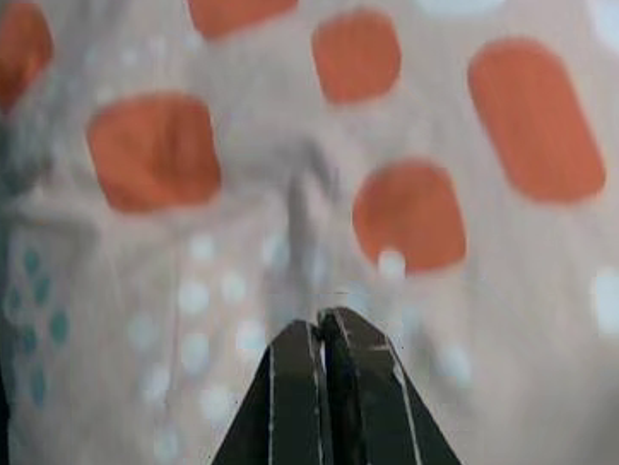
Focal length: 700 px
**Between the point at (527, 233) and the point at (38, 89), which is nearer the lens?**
The point at (527, 233).

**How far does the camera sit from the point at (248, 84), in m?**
0.306 m.

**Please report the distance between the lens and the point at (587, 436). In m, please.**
0.248 m.

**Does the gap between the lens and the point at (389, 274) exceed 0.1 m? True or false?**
True.

